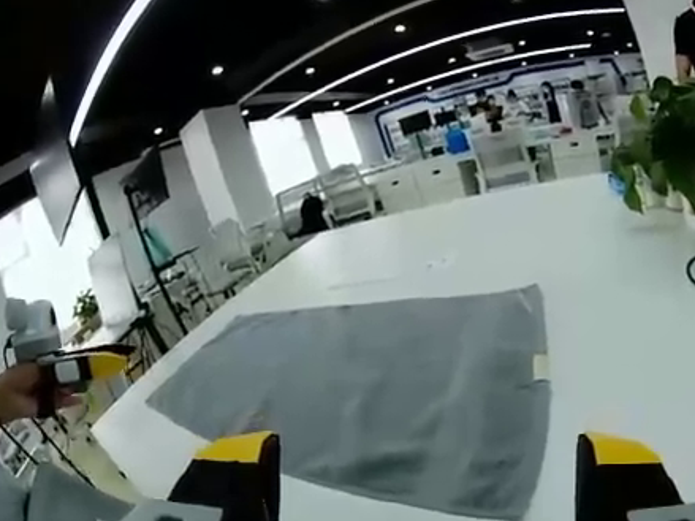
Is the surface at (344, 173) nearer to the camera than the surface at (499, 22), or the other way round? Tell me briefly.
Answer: Going with the surface at (344, 173).
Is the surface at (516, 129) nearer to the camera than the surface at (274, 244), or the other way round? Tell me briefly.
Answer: Going with the surface at (516, 129).
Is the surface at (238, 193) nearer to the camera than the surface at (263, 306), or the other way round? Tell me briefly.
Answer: Going with the surface at (263, 306).
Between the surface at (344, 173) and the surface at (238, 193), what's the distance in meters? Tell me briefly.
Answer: approx 2.09 m
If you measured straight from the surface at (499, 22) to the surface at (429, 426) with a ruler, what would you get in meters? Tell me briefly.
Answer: About 5.60 m.
